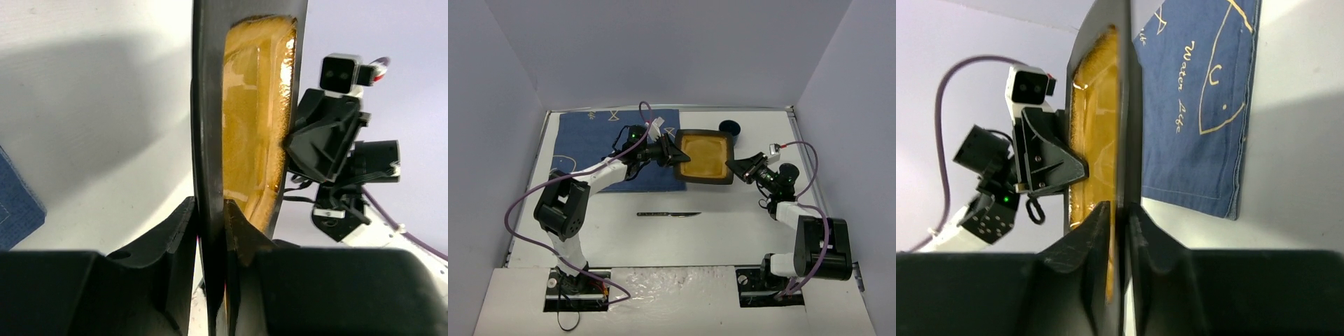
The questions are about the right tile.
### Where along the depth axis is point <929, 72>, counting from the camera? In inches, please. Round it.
About 31 inches

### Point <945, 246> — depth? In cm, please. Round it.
About 41 centimetres

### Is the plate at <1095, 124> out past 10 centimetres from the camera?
Yes

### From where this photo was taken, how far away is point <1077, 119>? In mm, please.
About 278 millimetres

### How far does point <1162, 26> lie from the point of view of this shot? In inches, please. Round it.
About 24 inches

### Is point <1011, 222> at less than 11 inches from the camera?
No

